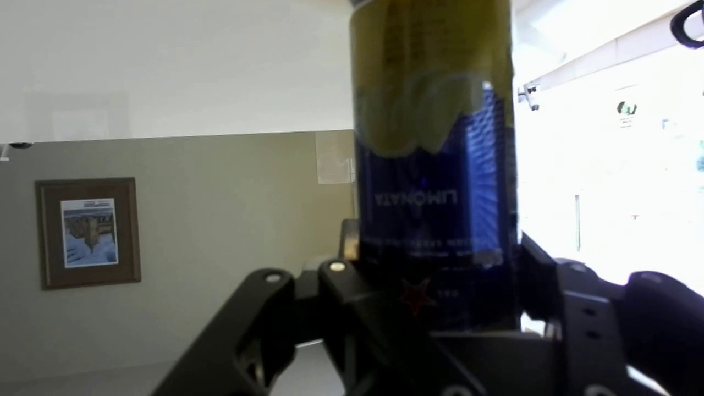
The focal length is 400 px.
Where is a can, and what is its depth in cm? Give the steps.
Location: (431, 44)
Endpoints: (356, 167), (515, 162)
Size in pixels = √((515 - 356)² + (167 - 162)²) = 159 px
Actual size ≈ 5.1 cm
Distance from the camera = focal length × actual size / size in pixels = 400 × 5.1 / 159 = 12.8 cm
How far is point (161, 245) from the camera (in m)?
2.100
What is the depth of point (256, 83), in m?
0.241
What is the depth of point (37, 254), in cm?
193.8
